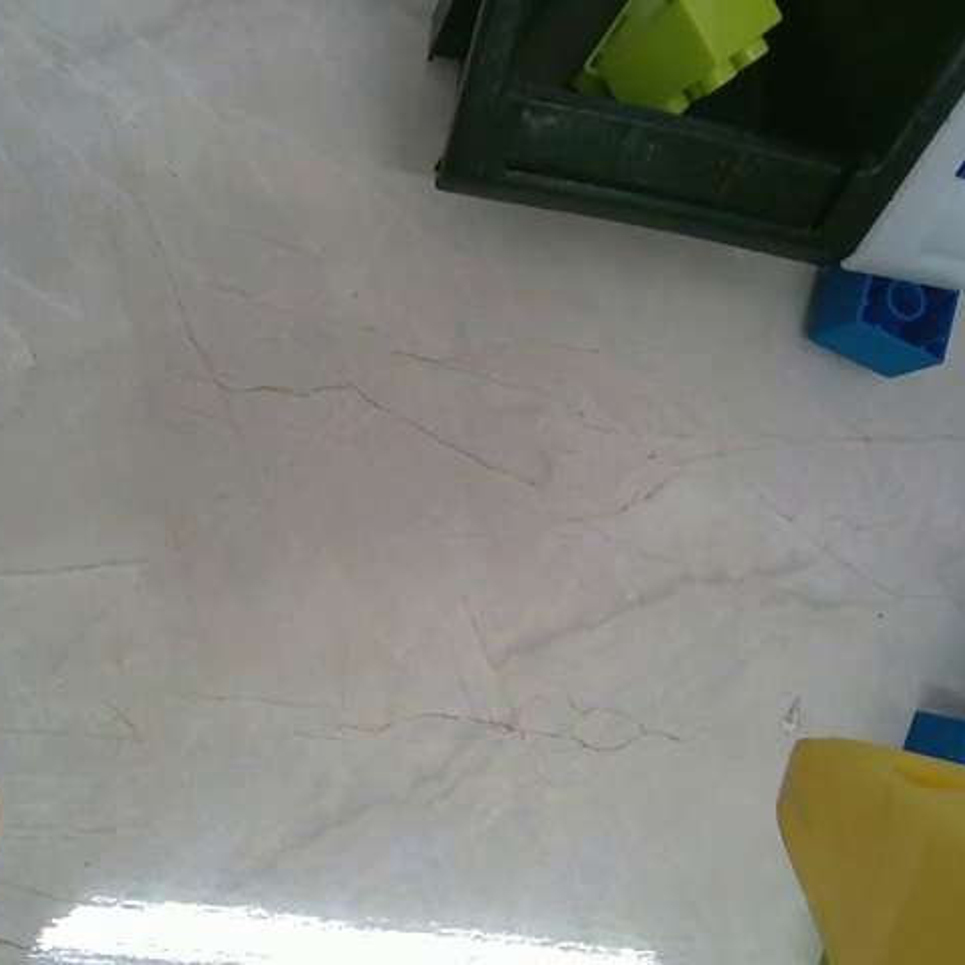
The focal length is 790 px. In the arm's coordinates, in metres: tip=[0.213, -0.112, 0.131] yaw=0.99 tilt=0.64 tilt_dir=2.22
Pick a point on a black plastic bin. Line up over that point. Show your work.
Black plastic bin: at (785, 165)
Spot straight below the gripper: (275, 686)
Error right in the picture ≈ 0.125 m
Error up in the picture ≈ 0.131 m
Picture right, in the arm's axes = (cos(yaw), sin(yaw)) = (cos(0.99), sin(0.99)) = (0.549, 0.836)
Picture up, in the arm's axes = (-sin(yaw), cos(yaw)) = (-0.836, 0.549)
Move = error right × picture right + error up × picture up = 0.125 × (0.549, 0.836) + 0.131 × (-0.836, 0.549) = (-0.041, 0.176) m
Target = tip + move = (0.213, -0.112) + (-0.041, 0.176) = (0.172, 0.064) m
Length of the move = √((-0.041)² + 0.176²) = 0.181 m
Already lined up (within 0.02 m)? 0.181 ≥ 0.02, so no
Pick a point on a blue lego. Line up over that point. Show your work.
Blue lego: at (937, 734)
Spot straight below the gripper: (275, 686)
Error right in the picture ≈ 0.195 m
Error up in the picture ≈ -0.020 m
Picture right, in the arm's axes = (cos(yaw), sin(yaw)) = (cos(0.99), sin(0.99)) = (0.549, 0.836)
Picture up, in the arm's axes = (-sin(yaw), cos(yaw)) = (-0.836, 0.549)
Move = error right × picture right + error up × picture up = 0.195 × (0.549, 0.836) + (-0.020) × (-0.836, 0.549) = (0.124, 0.152) m
Target = tip + move = (0.213, -0.112) + (0.124, 0.152) = (0.337, 0.040) m
Length of the move = √(0.124² + 0.152²) = 0.196 m
Already lined up (within 0.02 m)? 0.196 ≥ 0.02, so no
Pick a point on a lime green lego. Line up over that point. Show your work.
Lime green lego: at (668, 51)
Spot straight below the gripper: (275, 686)
Error right in the picture ≈ 0.097 m
Error up in the picture ≈ 0.163 m
Picture right, in the arm's axes = (cos(yaw), sin(yaw)) = (cos(0.99), sin(0.99)) = (0.549, 0.836)
Picture up, in the arm's axes = (-sin(yaw), cos(yaw)) = (-0.836, 0.549)
Move = error right × picture right + error up × picture up = 0.097 × (0.549, 0.836) + 0.163 × (-0.836, 0.549) = (-0.083, 0.171) m
Target = tip + move = (0.213, -0.112) + (-0.083, 0.171) = (0.130, 0.059) m
Length of the move = √((-0.083)² + 0.171²) = 0.190 m
Already lined up (within 0.02 m)? 0.190 ≥ 0.02, so no
